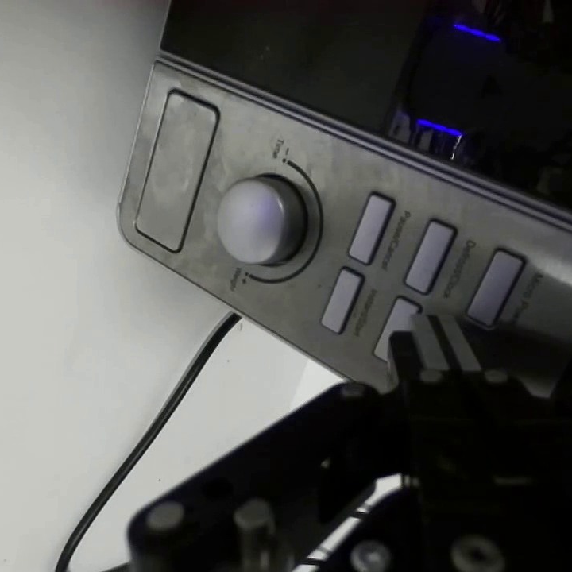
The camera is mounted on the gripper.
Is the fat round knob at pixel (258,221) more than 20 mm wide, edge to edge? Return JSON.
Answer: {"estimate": true}
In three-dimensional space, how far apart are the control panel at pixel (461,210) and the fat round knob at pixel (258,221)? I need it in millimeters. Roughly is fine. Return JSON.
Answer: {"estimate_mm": 66}
